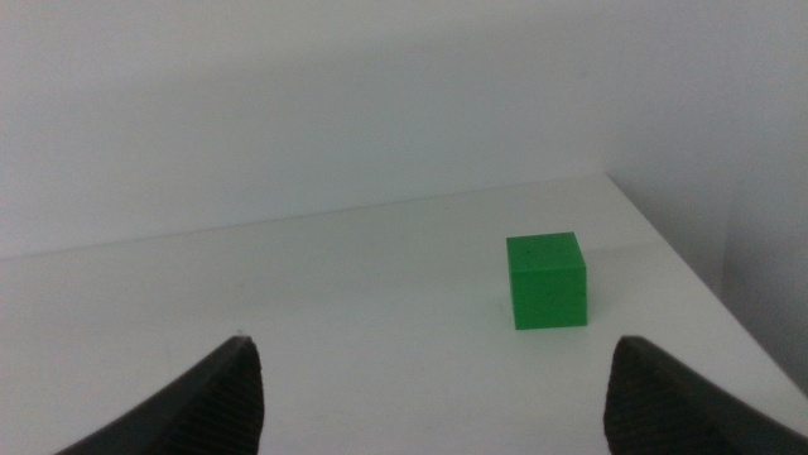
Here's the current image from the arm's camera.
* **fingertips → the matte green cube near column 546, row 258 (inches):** 11.5
